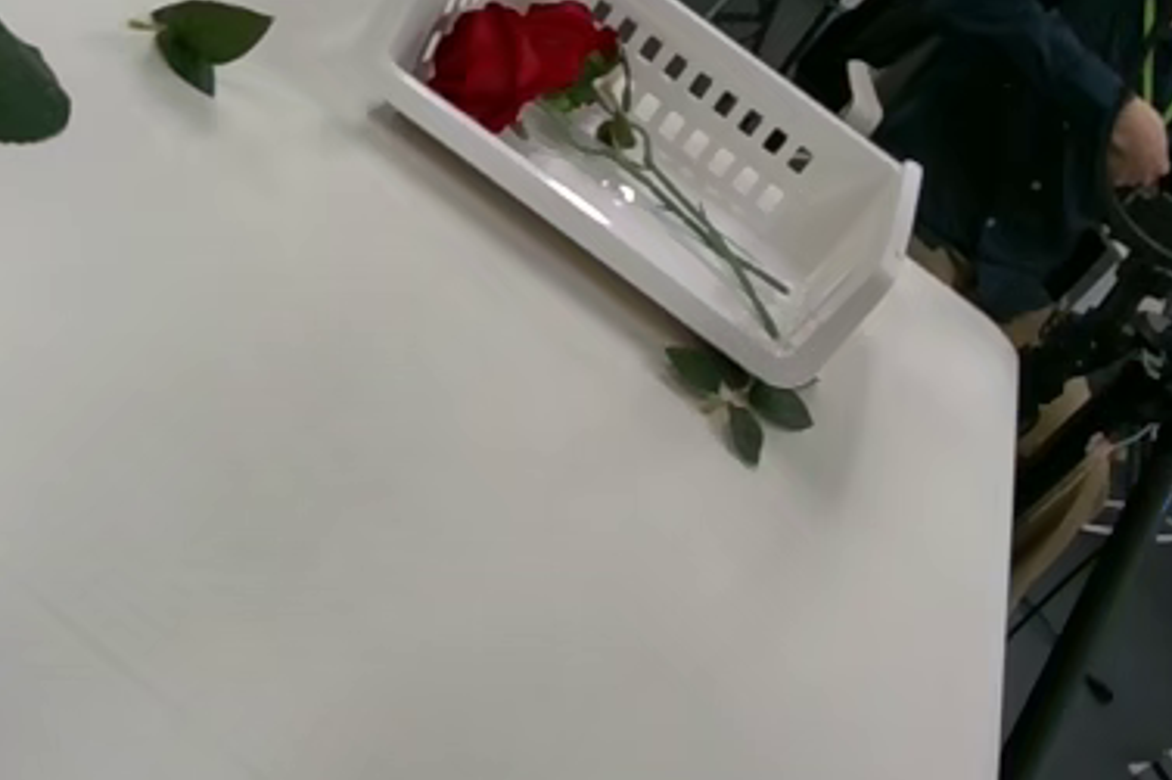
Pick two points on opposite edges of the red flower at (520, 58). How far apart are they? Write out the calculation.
Real size ≈ 7.1 cm
Endpoints: (489, 7), (543, 94)
Size in pixels = √((543 − 489)² + (94 − 7)²) = 102 px
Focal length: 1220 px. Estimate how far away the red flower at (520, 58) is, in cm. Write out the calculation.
Distance from the camera = focal length × real size ÷ size in pixels = 1220 × 7.1 ÷ 102 = 84.9 cm
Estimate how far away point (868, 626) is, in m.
0.674
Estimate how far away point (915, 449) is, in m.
0.870
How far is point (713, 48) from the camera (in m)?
0.967
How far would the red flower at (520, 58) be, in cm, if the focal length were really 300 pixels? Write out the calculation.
Distance from the camera = focal length × real size ÷ size in pixels = 300 × 7.1 ÷ 102 = 20.9 cm
